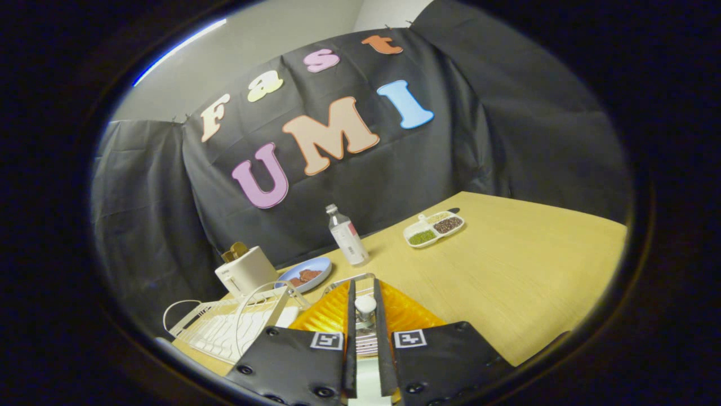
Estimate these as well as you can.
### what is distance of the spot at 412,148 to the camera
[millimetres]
~699 mm

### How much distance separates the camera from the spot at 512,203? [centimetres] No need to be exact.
~42 cm

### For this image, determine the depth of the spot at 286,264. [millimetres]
~842 mm

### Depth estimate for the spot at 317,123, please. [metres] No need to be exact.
~0.70 m

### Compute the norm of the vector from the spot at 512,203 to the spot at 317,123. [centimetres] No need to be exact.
~81 cm

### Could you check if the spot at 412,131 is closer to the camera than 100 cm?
yes

